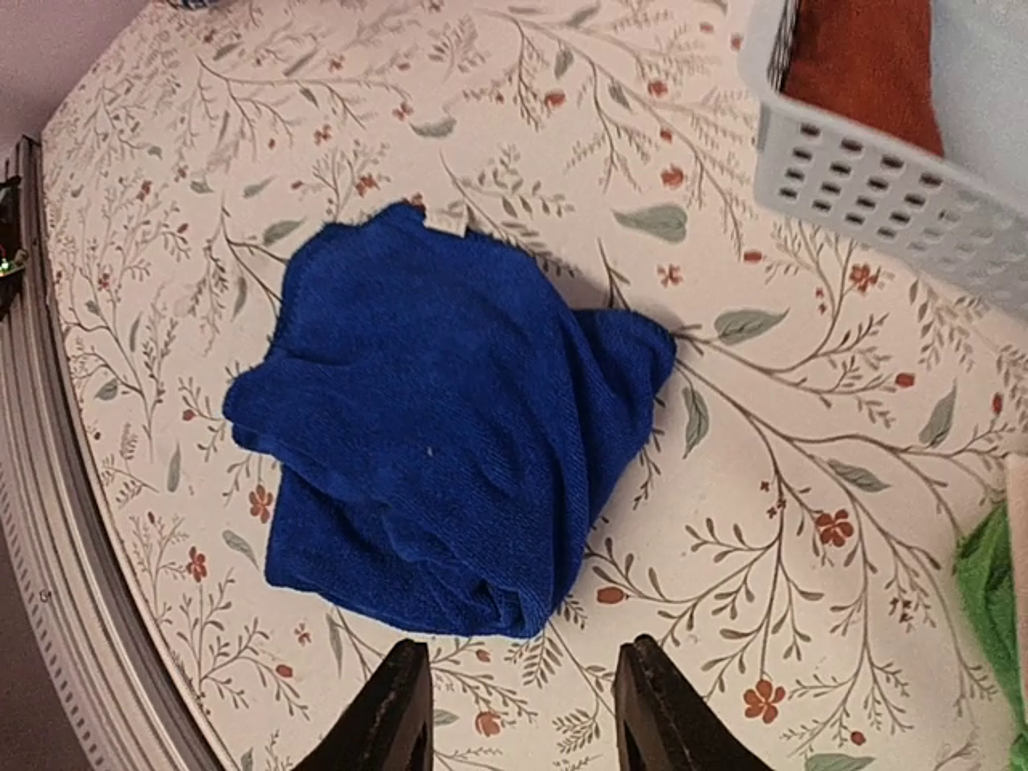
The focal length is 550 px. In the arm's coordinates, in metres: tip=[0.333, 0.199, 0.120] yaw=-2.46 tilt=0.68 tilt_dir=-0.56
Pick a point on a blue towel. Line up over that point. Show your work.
Blue towel: pixel (455, 418)
Where the gripper would land: (600, 569)
Offset right in the image ≈ -0.044 m
Offset up in the image ≈ 0.059 m
Image right, in the arm's axes = (cos(yaw), sin(yaw)) = (cos(-2.46), sin(-2.46)) = (-0.777, -0.630)
Image up, in the arm's axes = (-sin(yaw), cos(yaw)) = (0.630, -0.777)
Move = offset right × image right + offset up × image up = -0.044 × (-0.777, -0.630) + 0.059 × (0.630, -0.777) = (0.071, -0.018) m
Goal = tip + move = (0.333, 0.199) + (0.071, -0.018) = (0.404, 0.181) m
Distance to move = √(0.071² + (-0.018)²) = 0.073 m
Lined up before moving (within 0.02 m)? 0.073 ≥ 0.02, so no
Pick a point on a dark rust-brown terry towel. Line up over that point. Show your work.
Dark rust-brown terry towel: pixel (861, 52)
Where the gripper would land: (600, 569)
Offset right in the image ≈ 0.129 m
Offset up in the image ≈ 0.189 m
Image right, in the arm's axes = (cos(yaw), sin(yaw)) = (cos(-2.46), sin(-2.46)) = (-0.777, -0.630)
Image up, in the arm's axes = (-sin(yaw), cos(yaw)) = (0.630, -0.777)
Move = offset right × image right + offset up × image up = 0.129 × (-0.777, -0.630) + 0.189 × (0.630, -0.777) = (0.019, -0.228) m
Goal = tip + move = (0.333, 0.199) + (0.019, -0.228) = (0.352, -0.029) m
Distance to move = √(0.019² + (-0.228)²) = 0.229 m
Lined up before moving (within 0.02 m)? 0.229 ≥ 0.02, so no
